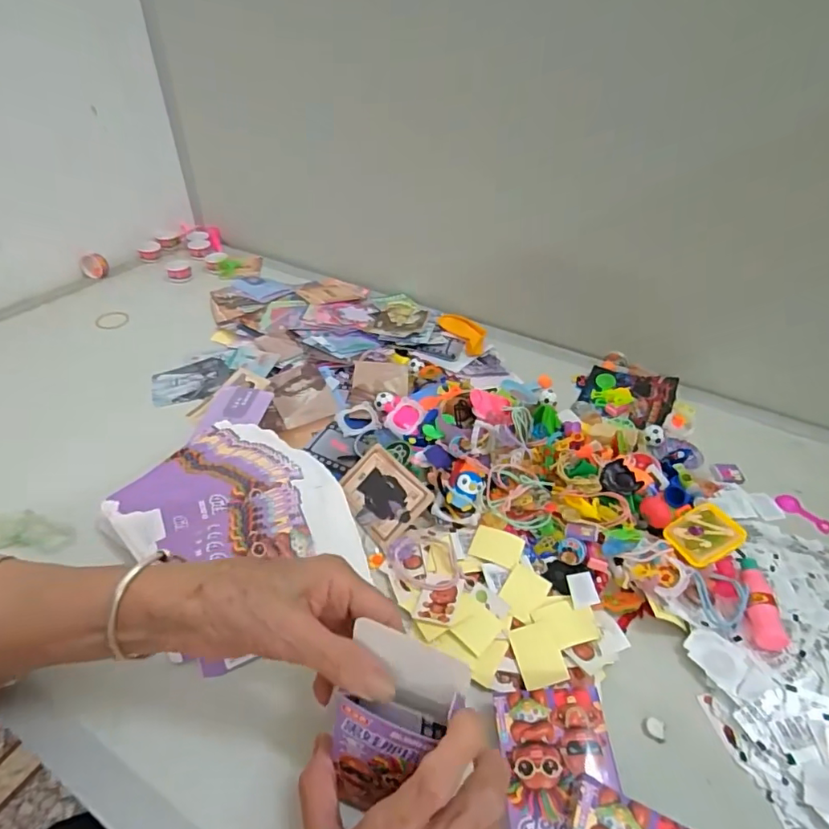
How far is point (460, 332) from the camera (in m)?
0.658
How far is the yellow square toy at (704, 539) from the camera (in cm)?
39.5
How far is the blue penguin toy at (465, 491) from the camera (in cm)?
44.6
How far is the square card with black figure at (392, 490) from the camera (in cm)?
45.5
